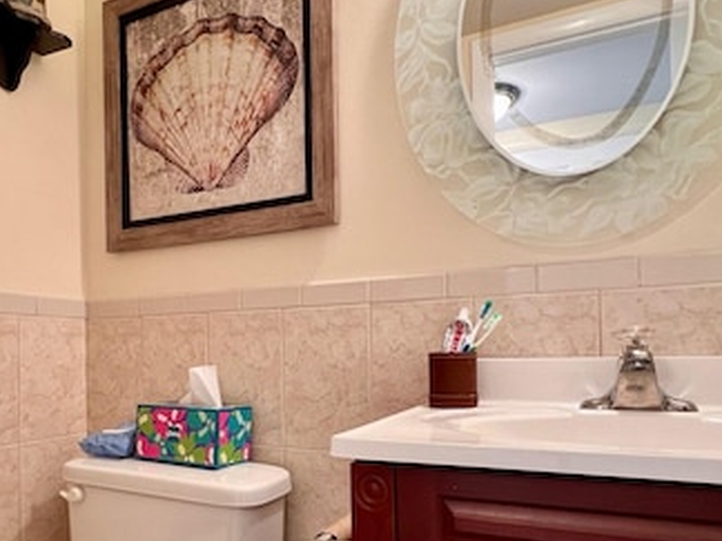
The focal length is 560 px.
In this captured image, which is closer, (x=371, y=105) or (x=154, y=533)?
(x=154, y=533)

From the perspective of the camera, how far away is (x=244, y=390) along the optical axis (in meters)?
1.21

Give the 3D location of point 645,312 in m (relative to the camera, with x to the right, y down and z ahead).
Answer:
(0.45, 0.08, 1.00)

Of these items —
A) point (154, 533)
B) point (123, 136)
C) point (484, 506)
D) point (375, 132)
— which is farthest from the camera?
point (123, 136)

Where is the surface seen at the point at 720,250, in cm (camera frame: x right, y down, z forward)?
(55, -2, 98)

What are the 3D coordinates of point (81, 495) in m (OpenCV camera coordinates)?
(-0.59, 0.48, 1.07)

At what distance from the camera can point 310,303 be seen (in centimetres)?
119

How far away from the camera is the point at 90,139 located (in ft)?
4.87

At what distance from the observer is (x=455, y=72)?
116 centimetres

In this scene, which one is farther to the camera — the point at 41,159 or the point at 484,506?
the point at 41,159

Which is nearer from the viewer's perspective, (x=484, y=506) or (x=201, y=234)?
(x=484, y=506)

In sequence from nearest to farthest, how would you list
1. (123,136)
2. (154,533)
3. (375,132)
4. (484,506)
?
(484,506)
(154,533)
(375,132)
(123,136)

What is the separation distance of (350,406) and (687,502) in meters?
0.67

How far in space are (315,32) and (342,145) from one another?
0.80ft

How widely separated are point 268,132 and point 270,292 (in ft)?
1.16

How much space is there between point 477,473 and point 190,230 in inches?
36.7

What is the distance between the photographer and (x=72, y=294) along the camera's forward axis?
1.40 metres

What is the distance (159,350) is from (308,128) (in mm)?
627

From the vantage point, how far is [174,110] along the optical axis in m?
1.38

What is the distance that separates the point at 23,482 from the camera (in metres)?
1.17

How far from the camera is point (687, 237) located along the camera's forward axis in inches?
39.6

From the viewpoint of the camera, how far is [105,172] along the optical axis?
1.44 m

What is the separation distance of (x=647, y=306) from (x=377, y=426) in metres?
0.52
